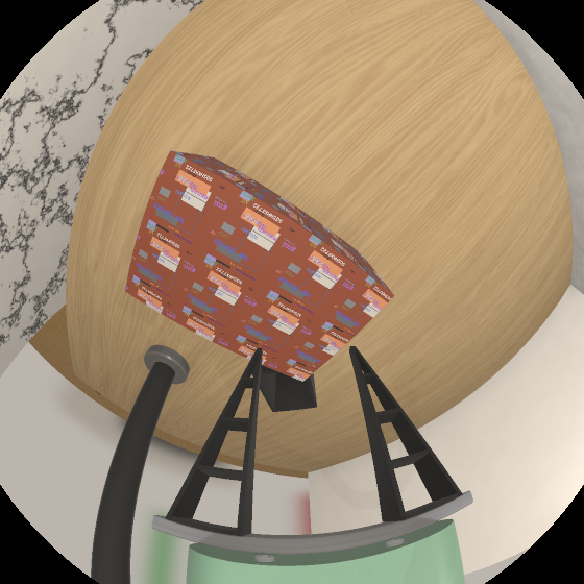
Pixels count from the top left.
<question>Of the spot at x=230, y=360 and the box at pixel x=249, y=268, which sits deeper in the scene?</question>
<answer>The spot at x=230, y=360 lies farther out.</answer>
<question>Distance, the spot at x=92, y=296 to the box at pixel x=249, y=268? Roughly is fine.</question>
<answer>Straight line: 35 centimetres.</answer>
<question>Need depth of the spot at x=424, y=131 from the camera. Roughly is fine.</question>
<answer>I'd estimate 17 centimetres.</answer>
